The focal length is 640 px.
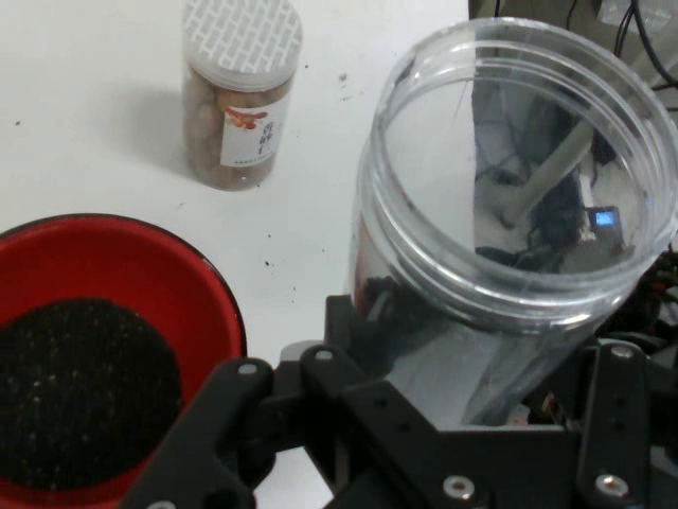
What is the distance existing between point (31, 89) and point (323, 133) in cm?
20.1

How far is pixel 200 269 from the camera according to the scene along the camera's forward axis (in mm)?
344

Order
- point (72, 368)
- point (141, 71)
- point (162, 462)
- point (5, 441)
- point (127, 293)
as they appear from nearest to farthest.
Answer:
point (162, 462), point (5, 441), point (72, 368), point (127, 293), point (141, 71)

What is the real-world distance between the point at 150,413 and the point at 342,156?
22.3cm

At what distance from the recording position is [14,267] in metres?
0.339

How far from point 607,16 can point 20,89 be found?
131.8 centimetres

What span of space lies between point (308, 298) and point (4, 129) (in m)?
0.225

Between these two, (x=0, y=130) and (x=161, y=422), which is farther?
(x=0, y=130)

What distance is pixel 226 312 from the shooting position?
338 millimetres

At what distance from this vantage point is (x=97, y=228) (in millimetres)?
342

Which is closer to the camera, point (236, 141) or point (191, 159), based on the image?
point (236, 141)

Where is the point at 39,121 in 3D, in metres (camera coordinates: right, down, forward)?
(-0.198, -0.088, 0.427)

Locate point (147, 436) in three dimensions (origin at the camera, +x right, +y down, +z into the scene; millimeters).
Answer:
(-103, 98, 346)

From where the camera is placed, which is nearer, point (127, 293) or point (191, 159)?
point (127, 293)

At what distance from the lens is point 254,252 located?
42.1 centimetres

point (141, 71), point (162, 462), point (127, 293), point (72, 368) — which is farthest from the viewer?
point (141, 71)

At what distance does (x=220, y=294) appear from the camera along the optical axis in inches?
13.40

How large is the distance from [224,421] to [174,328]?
0.265 m

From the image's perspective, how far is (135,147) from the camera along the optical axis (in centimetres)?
43.4

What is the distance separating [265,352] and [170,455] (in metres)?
0.289

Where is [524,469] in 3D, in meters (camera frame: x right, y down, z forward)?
(0.031, 0.036, 0.108)

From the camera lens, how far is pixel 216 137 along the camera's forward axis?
0.385 metres

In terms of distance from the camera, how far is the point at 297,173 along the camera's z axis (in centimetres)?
45.4
